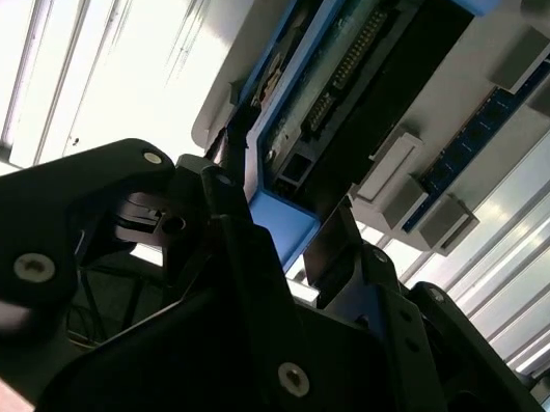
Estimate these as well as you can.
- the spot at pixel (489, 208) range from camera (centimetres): 32.3
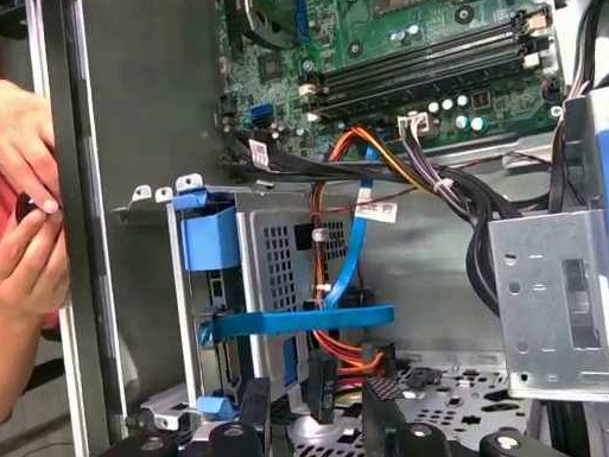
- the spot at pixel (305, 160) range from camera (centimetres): 28.2
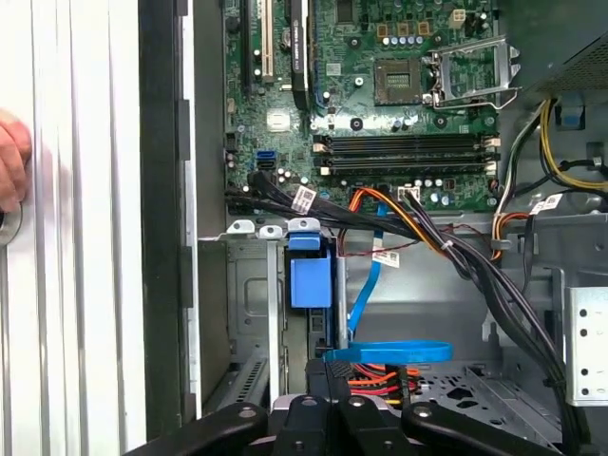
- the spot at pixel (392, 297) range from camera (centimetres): 35.8
